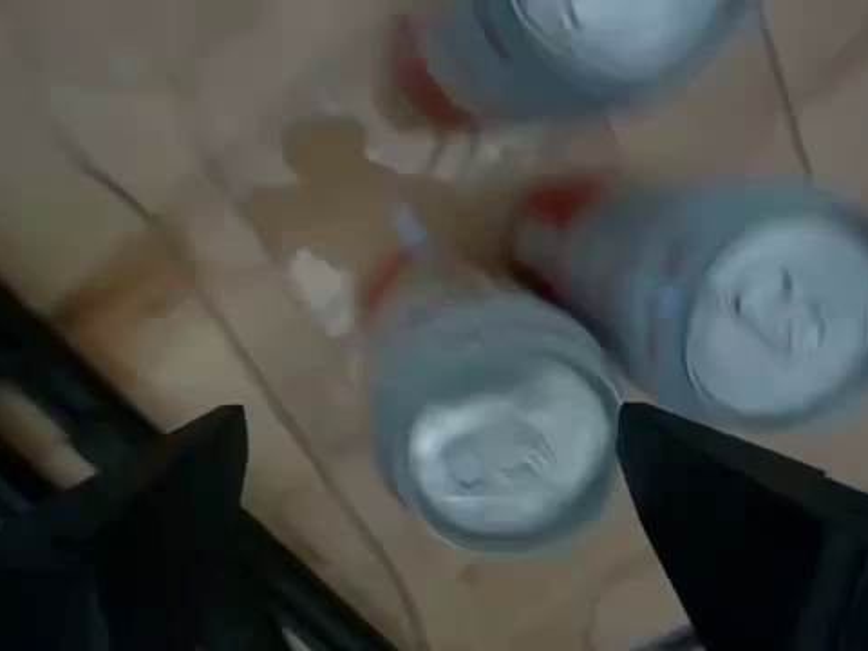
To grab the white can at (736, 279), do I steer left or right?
For the white can at (736, 279), it's right.
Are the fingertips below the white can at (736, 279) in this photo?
Yes.
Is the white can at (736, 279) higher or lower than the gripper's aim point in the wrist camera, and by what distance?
The white can at (736, 279) is 0.9 in up.
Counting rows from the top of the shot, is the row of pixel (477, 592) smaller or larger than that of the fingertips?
The row number is larger for pixel (477, 592).
